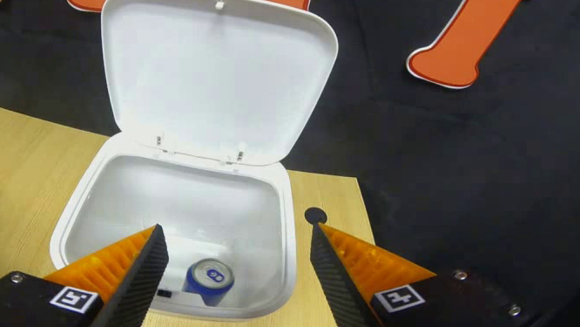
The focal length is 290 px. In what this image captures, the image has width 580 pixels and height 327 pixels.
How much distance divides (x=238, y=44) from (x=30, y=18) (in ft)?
1.201

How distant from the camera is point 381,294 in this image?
0.083 m

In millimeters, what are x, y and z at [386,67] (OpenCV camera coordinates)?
(144, -146, 363)

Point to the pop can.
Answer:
[209,278]

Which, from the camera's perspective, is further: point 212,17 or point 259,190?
point 259,190

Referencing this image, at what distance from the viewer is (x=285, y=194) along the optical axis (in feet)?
0.969

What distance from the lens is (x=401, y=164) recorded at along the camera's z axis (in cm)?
59.5

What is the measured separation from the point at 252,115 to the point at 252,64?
5.9 centimetres

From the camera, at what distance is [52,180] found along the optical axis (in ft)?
1.116

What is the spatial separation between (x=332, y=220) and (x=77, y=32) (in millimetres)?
603

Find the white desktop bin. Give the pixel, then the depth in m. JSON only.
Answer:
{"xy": [94, 203], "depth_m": 0.218}

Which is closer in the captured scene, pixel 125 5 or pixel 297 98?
pixel 125 5

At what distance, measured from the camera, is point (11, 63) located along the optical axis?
279 millimetres

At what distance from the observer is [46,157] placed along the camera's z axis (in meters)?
0.362

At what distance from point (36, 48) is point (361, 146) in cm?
62.7

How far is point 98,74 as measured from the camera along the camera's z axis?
1.104ft

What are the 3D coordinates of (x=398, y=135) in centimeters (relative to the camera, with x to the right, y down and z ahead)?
(20.9, -5.2, 50.6)

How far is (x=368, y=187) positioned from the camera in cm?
69.0

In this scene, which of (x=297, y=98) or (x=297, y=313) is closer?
(x=297, y=98)
